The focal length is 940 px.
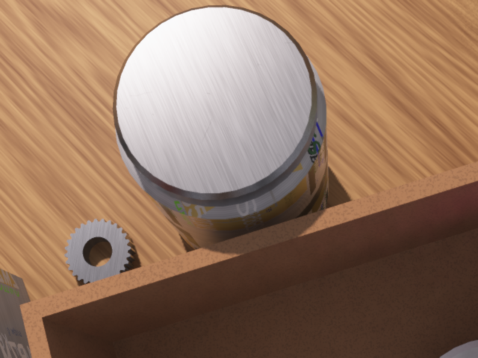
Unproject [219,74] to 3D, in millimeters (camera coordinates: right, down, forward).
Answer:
(-7, -39, 346)

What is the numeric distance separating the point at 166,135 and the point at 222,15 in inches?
2.00

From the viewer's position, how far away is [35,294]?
0.478 meters

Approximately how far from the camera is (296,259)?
1.296 ft

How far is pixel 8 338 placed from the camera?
1.358ft

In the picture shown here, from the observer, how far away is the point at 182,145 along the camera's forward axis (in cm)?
34.1

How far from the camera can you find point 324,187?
1.396 feet

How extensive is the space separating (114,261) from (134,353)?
0.047 meters

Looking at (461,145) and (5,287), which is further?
(461,145)

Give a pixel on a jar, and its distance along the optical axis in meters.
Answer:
[222,123], 0.341 meters

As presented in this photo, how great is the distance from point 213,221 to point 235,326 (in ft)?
0.386

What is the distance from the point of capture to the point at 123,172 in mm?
490

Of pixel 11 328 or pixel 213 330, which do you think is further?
pixel 213 330

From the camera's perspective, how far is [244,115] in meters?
0.341

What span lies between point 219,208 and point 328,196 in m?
0.136

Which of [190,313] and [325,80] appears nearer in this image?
[190,313]

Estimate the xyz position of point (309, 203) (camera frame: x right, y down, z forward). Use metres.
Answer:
(0.030, 0.010, 0.400)

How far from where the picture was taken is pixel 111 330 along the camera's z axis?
1.414 ft
